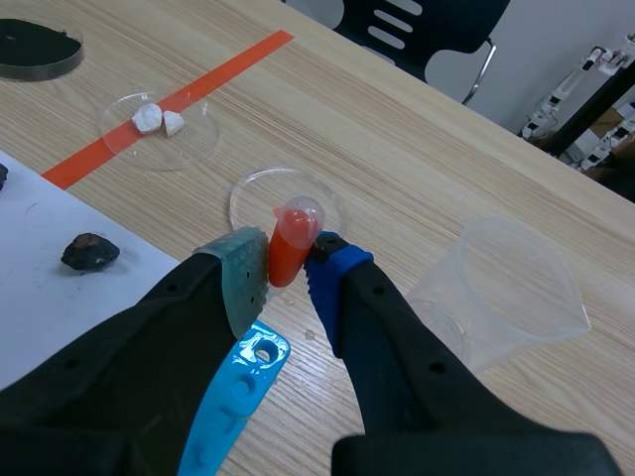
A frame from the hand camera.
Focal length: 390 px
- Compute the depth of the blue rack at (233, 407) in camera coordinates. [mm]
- 149 millimeters
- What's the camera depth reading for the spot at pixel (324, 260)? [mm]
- 98 millimeters
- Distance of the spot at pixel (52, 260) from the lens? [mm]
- 228 millimeters
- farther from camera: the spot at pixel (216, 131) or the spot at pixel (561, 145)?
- the spot at pixel (561, 145)
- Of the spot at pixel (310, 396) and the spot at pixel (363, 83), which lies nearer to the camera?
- the spot at pixel (310, 396)
